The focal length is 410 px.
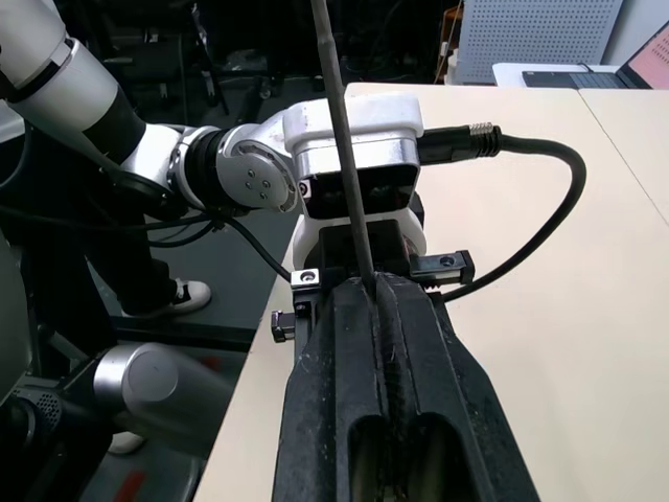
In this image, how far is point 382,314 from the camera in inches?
3.20

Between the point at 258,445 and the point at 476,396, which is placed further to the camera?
the point at 258,445

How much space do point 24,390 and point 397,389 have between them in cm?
45.1

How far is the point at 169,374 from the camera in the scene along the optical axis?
451mm

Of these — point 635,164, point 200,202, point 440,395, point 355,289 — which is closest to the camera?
point 440,395

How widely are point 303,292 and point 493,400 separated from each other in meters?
0.109

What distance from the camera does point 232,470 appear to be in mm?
269

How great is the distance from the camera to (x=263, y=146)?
263 millimetres

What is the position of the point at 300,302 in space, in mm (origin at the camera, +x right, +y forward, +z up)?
(-12, 164, -21)

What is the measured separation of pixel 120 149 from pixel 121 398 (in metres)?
0.257

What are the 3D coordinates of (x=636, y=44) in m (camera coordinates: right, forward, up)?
(0.840, 1.123, 0.566)

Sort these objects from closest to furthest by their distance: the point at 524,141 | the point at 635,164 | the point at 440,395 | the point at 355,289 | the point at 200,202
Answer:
the point at 440,395
the point at 355,289
the point at 524,141
the point at 200,202
the point at 635,164

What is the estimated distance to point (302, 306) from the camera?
164mm

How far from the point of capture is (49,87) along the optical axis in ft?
0.888

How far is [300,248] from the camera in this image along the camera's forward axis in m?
0.184

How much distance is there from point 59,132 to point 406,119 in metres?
0.279

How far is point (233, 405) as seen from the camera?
0.302 m

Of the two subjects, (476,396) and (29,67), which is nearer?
(476,396)

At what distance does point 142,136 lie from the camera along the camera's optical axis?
0.334 metres

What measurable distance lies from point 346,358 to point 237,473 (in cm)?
24.9

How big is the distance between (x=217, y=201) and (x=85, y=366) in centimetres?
26.0

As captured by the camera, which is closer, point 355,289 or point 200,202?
point 355,289

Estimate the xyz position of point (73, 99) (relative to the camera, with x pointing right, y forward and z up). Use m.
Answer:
(-0.178, 0.282, 0.104)
